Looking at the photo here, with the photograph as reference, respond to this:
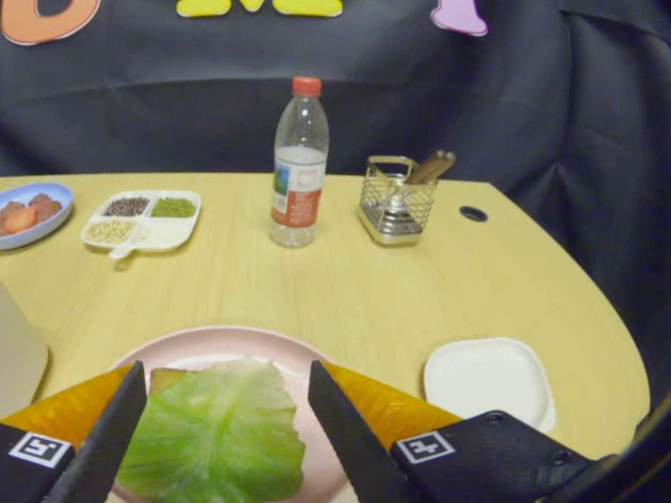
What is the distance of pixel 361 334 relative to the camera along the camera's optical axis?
1.077 feet

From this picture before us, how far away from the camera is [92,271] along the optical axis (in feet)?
1.063

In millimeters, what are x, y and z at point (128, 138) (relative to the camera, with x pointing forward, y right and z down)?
(594, -437, -284)

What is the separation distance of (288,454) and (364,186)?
40.7cm

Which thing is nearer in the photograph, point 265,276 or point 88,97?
point 265,276

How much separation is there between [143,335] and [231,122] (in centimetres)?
56.2

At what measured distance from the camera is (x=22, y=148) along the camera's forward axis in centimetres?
49.9

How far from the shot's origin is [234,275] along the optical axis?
1.228 feet

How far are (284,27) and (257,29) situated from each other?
56 millimetres

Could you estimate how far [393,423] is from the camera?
0.330 feet

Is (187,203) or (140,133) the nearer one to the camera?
(187,203)

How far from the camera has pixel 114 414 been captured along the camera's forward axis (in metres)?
0.085

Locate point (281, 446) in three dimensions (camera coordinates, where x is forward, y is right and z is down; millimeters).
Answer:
(189, -23, 151)

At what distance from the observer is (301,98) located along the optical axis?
32.9 cm

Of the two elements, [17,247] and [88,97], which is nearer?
[17,247]

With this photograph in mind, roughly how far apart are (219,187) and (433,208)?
0.394 meters

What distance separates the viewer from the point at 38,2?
0.296m
